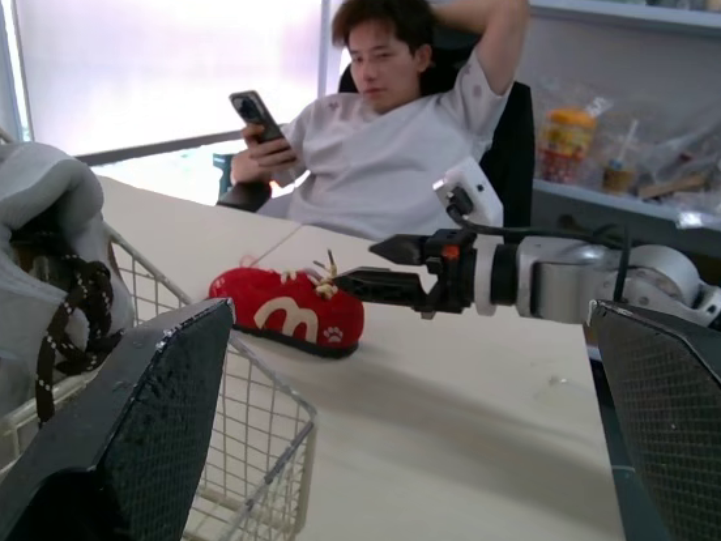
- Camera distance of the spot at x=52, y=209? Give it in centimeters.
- That's 18.9 centimeters.
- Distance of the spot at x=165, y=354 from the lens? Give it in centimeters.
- That's 7.2 centimeters.
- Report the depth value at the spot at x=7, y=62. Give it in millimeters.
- 925 millimeters or so.
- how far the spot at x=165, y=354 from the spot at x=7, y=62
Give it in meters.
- Approximately 1.120 meters.
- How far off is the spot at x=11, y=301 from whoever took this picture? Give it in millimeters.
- It's about 162 millimeters away.
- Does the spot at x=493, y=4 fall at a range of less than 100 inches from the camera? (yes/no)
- yes
